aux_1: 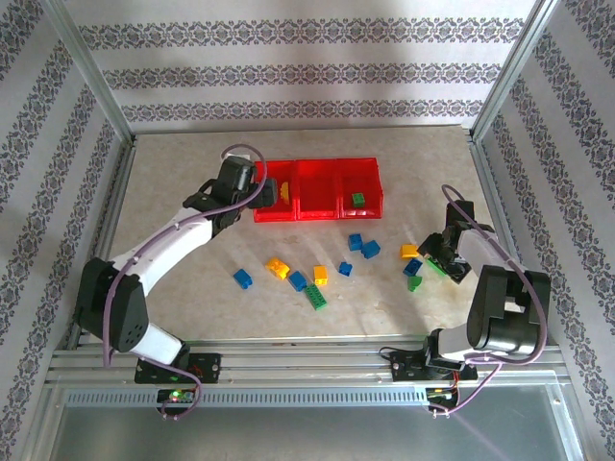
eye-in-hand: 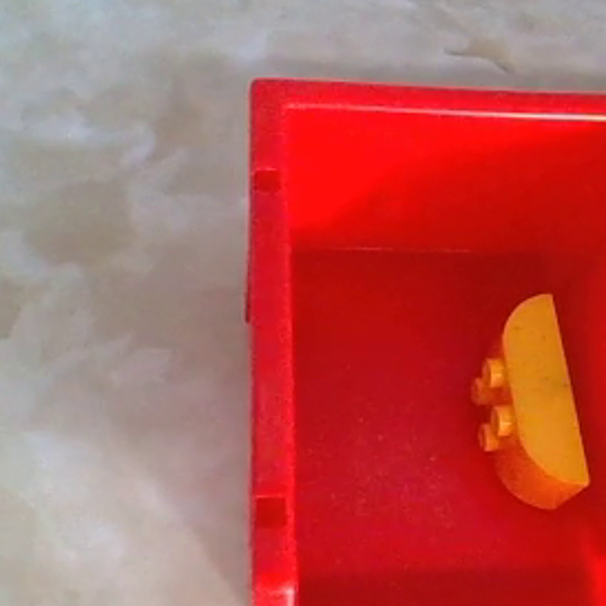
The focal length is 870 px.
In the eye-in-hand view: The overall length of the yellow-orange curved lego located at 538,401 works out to sixty-two millimetres.
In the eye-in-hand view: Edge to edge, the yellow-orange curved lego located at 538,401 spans twenty-six millimetres.
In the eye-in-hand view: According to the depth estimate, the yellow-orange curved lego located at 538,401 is two hundred sixty-seven millimetres from the camera.
